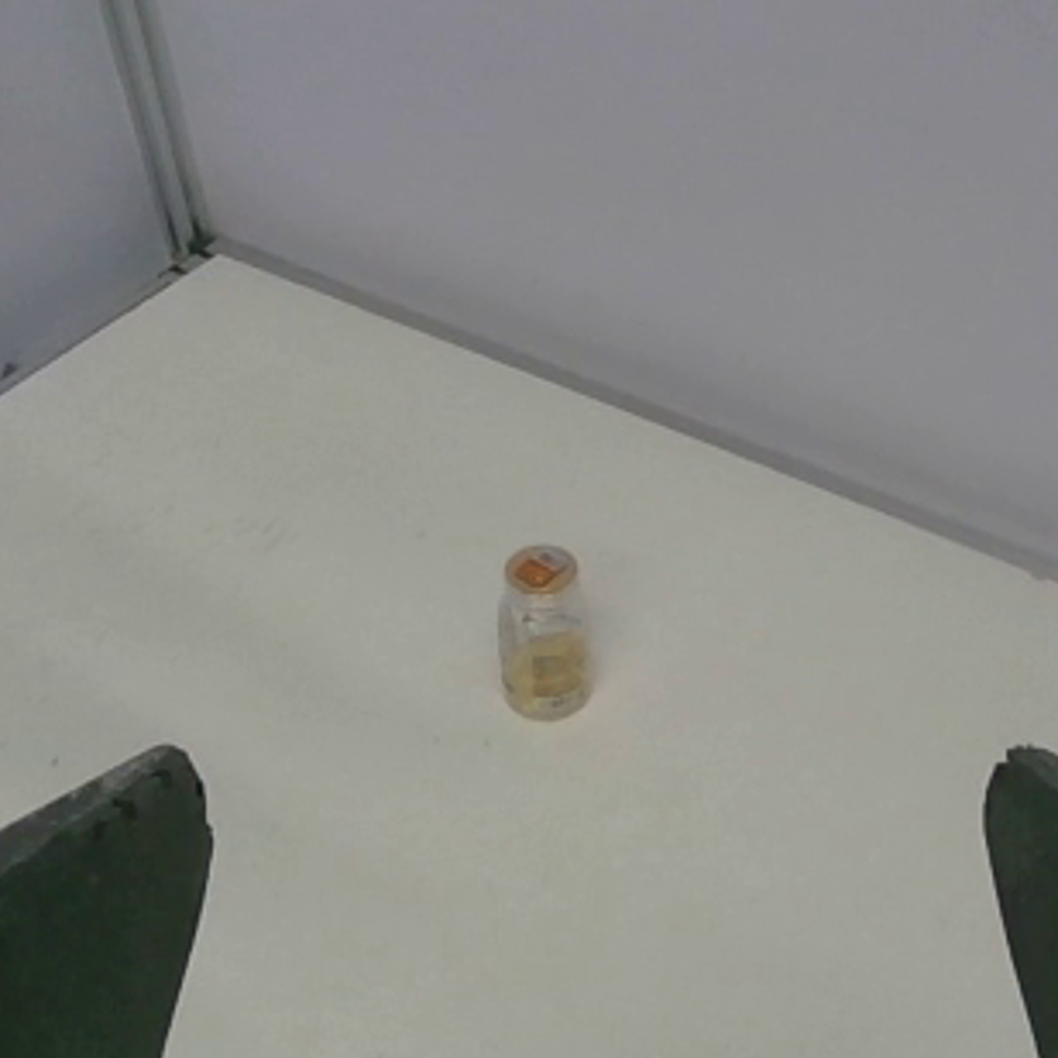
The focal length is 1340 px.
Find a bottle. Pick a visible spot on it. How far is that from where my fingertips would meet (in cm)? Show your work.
Where the fingertips would meet: at (600, 769), depth ≈ 14.9 cm
Bottle: at (544, 609), depth ≈ 69.7 cm
Forward = object depth - fingertip depth = 69.7 - 14.9 = 54.8 cm
Right of the fingertips ≈ -3.4 cm
Down from the fingertips ≈ -1.8 cm
Straight-line distance = sqrt(forward^2 + right^2 + down^2) = sqrt(54.8^2 + (-3.4)^2 + (-1.8)^2) = 54.9 cm
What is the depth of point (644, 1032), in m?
0.62
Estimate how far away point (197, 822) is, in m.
0.14
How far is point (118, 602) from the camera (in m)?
0.81
